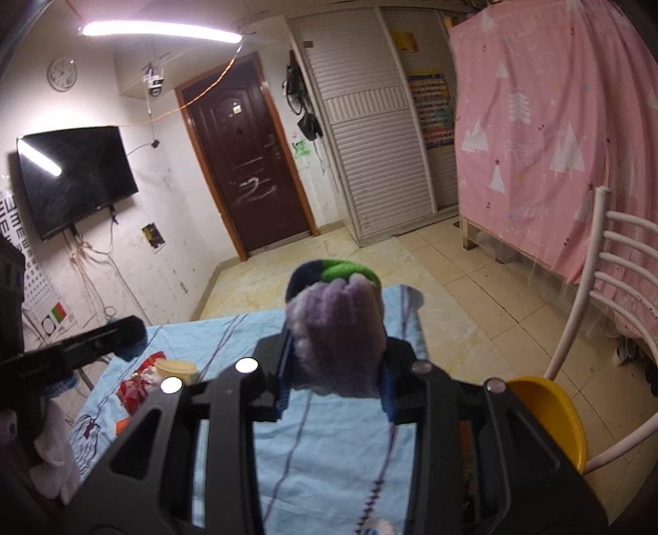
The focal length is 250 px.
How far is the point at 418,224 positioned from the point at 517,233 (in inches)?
43.58

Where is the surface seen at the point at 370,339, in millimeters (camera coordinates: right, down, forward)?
(13, 28, 85)

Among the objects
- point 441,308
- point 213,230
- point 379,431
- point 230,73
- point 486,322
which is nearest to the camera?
point 379,431

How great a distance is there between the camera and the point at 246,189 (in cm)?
242.9

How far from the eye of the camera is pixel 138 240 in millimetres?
1389

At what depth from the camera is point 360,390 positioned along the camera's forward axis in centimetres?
8.6

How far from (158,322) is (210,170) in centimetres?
159.5

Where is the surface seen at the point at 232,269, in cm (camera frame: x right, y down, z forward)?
(-107.4, 11.0, 256.5)

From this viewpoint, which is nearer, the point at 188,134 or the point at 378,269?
the point at 378,269

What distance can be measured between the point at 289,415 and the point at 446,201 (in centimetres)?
232.3

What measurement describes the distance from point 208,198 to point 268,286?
1183mm

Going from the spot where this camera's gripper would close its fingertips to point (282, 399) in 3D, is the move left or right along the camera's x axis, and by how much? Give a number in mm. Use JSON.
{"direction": "left", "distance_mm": 18}

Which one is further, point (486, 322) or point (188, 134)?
point (188, 134)

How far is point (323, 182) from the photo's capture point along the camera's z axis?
2.491m

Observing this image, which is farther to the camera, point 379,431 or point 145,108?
point 145,108

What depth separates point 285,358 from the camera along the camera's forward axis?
84 mm

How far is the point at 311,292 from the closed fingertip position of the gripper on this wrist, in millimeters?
43

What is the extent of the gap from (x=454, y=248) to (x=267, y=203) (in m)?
1.832

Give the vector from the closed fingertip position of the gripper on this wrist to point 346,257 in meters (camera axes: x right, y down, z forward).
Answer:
(0.107, -0.057, 1.965)

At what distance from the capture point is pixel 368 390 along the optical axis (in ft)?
0.282

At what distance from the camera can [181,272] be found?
6.214 feet

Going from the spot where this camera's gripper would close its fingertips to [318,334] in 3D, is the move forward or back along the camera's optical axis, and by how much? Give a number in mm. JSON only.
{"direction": "back", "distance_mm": 43}

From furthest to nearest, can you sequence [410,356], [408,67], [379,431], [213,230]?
[213,230], [408,67], [379,431], [410,356]

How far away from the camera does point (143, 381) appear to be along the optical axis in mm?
250

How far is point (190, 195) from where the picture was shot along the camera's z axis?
2.290 m

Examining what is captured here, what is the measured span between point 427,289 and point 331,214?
4.913ft

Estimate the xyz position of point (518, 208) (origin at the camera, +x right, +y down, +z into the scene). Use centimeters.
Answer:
(94.5, -25.8, 101.9)
